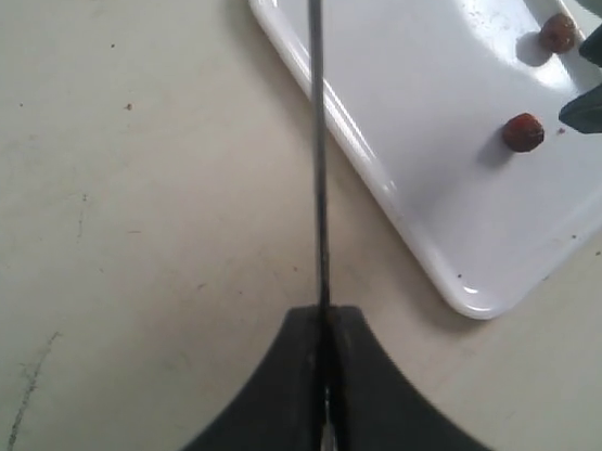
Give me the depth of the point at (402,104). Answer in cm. The depth is 32.9 centimetres.
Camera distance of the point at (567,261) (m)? 0.351 metres from the camera.
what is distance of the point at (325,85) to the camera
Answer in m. Maybe 0.317 metres.
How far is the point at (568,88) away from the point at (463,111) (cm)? roughly 8.4 centimetres
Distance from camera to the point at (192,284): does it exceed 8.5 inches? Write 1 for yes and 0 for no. 1
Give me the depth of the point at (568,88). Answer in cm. It's 36.1 centimetres away.
